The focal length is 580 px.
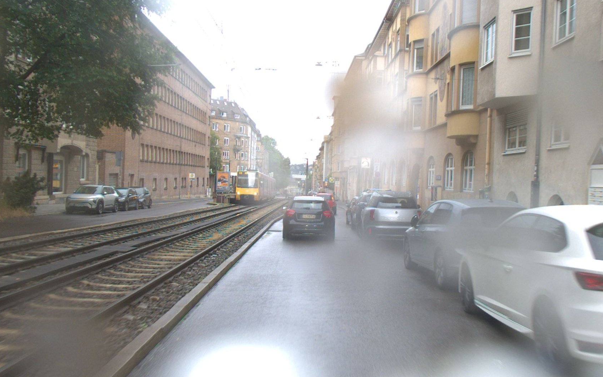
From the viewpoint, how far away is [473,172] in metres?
23.8

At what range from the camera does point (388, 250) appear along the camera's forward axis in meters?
16.2

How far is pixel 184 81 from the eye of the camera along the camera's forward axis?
77.2 metres

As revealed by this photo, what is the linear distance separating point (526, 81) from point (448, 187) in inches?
443

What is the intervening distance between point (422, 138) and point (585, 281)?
28985 millimetres

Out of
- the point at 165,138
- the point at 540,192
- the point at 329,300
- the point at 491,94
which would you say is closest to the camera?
the point at 329,300

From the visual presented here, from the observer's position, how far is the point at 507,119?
19.7 m

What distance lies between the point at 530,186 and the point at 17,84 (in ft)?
66.0

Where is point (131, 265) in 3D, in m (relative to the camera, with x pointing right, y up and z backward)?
(-3.53, -1.52, -12.07)

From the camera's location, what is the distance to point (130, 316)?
23.9 ft

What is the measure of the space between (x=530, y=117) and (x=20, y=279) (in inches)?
574

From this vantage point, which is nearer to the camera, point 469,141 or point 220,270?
point 220,270

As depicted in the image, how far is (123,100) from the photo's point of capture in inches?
940

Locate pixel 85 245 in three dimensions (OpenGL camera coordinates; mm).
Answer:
(-6048, -1534, -16347)

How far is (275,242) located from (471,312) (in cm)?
1093

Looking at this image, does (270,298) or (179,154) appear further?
(179,154)

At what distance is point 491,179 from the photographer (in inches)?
835

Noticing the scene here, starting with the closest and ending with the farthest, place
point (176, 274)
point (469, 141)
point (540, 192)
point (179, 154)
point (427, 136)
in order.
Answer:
point (176, 274), point (540, 192), point (469, 141), point (427, 136), point (179, 154)

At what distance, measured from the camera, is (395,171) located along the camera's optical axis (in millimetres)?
44858

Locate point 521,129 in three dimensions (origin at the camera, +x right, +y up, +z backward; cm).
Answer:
(769, 196, -1999)

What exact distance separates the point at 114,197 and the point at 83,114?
11.9m

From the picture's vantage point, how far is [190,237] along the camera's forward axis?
1926 cm

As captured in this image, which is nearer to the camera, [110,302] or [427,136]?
[110,302]
